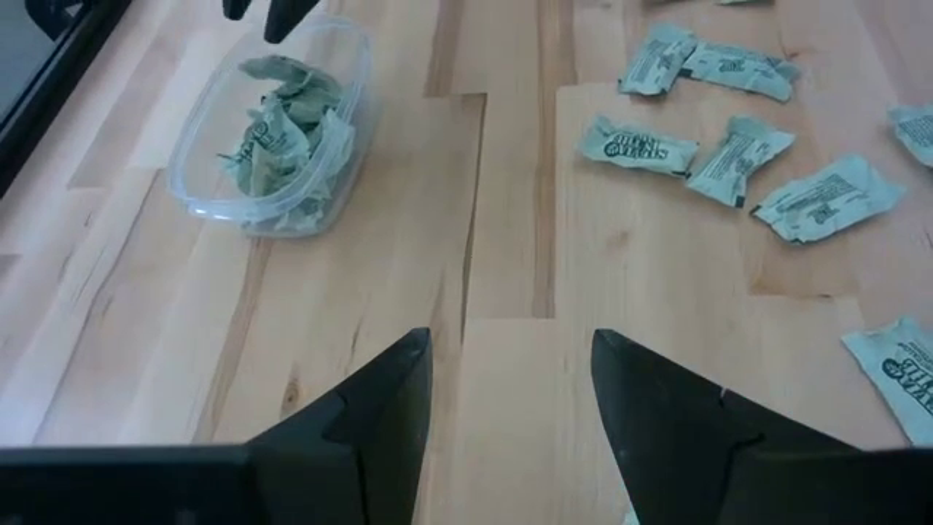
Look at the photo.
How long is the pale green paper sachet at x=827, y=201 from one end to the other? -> Roughly 5.6 centimetres at its longest.
